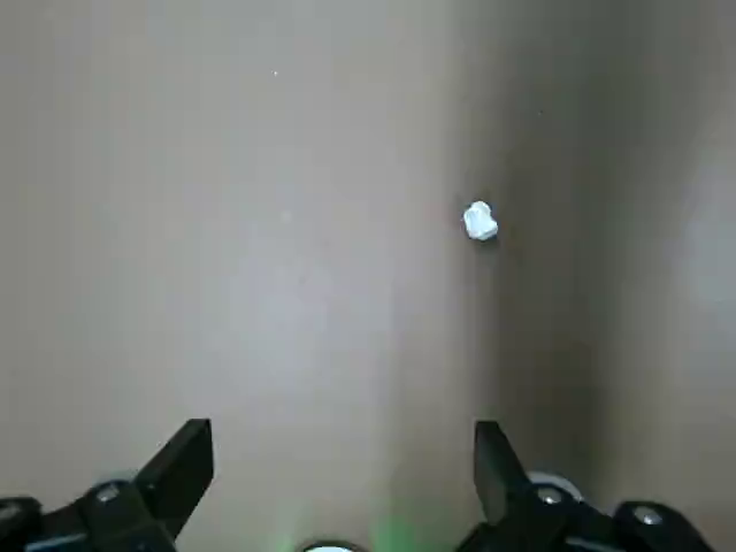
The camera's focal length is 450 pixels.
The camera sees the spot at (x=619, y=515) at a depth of 10 centimetres.
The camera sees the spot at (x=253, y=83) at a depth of 55 centimetres.
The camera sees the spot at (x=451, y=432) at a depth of 63 centimetres.
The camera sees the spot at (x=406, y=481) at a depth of 64 centimetres.
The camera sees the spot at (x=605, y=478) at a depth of 64 centimetres.
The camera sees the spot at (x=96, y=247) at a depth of 60 centimetres.
